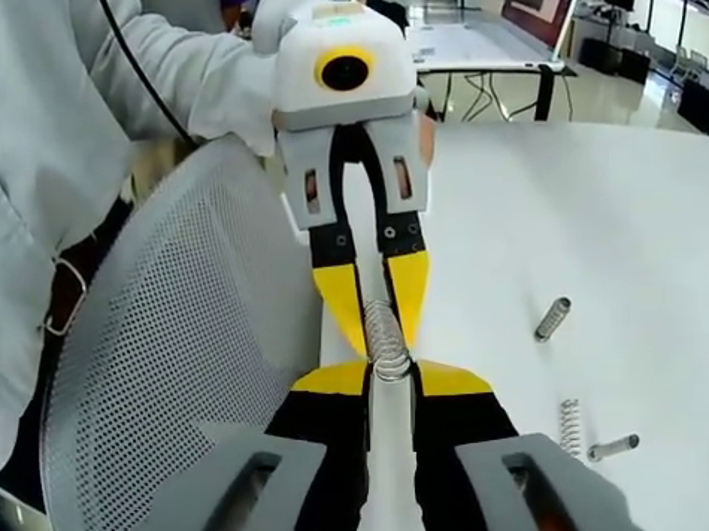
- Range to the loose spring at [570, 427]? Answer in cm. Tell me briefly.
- Estimated at 19 centimeters.
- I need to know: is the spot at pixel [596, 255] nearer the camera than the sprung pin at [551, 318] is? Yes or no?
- no
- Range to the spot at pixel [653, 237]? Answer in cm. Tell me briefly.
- Estimated at 29 centimeters.
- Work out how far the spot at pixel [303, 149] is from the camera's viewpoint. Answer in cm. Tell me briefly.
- It's 17 centimeters away.
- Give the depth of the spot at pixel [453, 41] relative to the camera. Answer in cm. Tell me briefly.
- About 46 centimeters from the camera.
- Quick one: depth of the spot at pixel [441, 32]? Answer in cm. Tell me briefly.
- Depth: 52 centimeters.
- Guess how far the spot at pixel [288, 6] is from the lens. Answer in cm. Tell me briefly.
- About 11 centimeters from the camera.
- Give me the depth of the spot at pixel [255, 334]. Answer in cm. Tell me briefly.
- Somewhere near 26 centimeters.
